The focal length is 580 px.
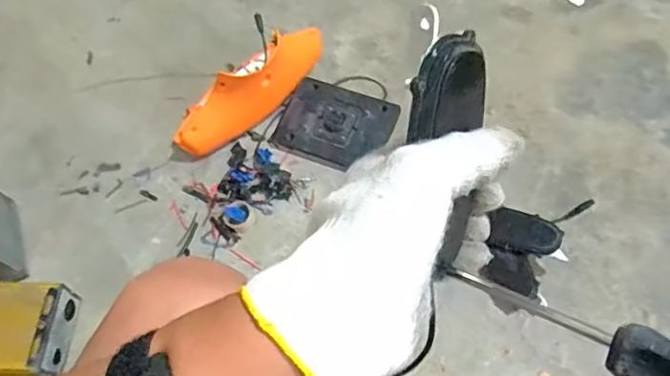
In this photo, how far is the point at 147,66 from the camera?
3.309 feet

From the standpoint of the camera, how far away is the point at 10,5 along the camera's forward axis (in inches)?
40.39

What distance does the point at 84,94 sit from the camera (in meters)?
0.959

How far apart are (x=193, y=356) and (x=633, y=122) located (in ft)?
2.778

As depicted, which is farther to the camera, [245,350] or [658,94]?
[658,94]

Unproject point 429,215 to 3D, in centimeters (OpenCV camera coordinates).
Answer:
(4.1, 1.2, 24.9)

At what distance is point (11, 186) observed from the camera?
0.891m

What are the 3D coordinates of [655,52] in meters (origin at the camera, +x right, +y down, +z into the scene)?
(0.529, -0.223, 0.950)

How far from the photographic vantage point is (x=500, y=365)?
0.749 metres

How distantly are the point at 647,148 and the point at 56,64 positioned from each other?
96.2 centimetres

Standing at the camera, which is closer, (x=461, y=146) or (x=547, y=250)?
(x=461, y=146)

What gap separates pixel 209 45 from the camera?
1021 millimetres

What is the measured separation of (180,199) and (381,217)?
2.271ft

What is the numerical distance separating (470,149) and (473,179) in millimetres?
15

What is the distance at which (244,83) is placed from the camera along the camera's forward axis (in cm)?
86.7

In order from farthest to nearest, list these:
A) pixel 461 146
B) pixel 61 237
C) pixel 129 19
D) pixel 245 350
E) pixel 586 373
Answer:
pixel 129 19 → pixel 61 237 → pixel 586 373 → pixel 461 146 → pixel 245 350

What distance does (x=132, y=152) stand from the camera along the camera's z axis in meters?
0.931

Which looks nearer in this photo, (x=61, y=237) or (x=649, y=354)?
(x=649, y=354)

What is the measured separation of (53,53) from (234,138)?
36.0 cm

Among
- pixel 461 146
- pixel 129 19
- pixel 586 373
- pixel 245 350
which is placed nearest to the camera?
pixel 245 350

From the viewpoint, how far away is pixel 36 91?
3.158 ft

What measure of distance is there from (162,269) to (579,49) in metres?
0.841

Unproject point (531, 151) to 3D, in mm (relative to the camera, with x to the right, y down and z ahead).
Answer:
(289, -54, 848)
